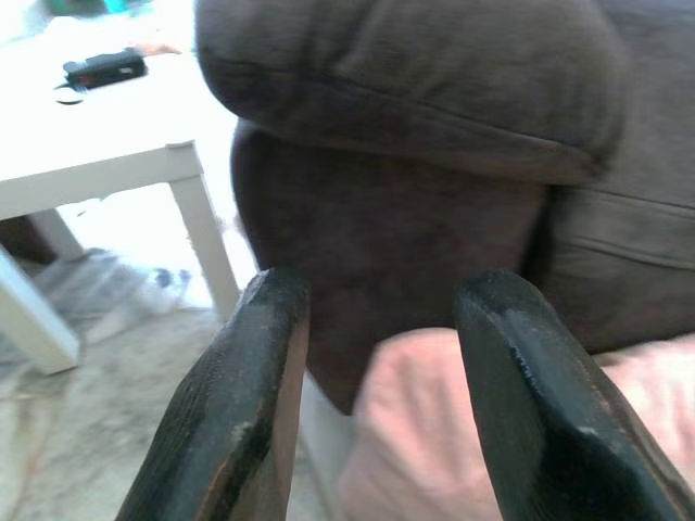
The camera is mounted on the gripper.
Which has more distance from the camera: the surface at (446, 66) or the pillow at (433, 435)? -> The pillow at (433, 435).
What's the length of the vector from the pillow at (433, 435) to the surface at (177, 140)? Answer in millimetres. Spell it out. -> Four hundred twenty-five millimetres.
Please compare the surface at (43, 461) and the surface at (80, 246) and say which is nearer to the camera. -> The surface at (43, 461).
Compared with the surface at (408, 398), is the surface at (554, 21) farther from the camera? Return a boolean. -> False
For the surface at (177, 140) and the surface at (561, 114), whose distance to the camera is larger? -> The surface at (177, 140).
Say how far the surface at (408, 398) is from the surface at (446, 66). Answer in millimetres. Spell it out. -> Two hundred sixteen millimetres.
